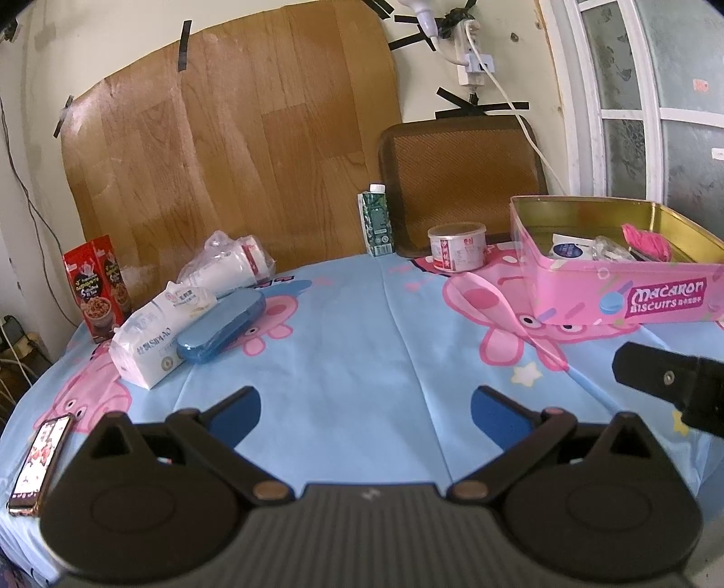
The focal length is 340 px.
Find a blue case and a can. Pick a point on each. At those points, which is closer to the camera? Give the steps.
Blue case: pixel (202, 339), depth ≈ 34.2 cm
Can: pixel (456, 244), depth ≈ 43.0 cm
Depths: 34.2 < 43.0
Closer to the camera: blue case
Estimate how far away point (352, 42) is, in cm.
47.8
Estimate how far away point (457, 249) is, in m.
0.433
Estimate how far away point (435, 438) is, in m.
0.215
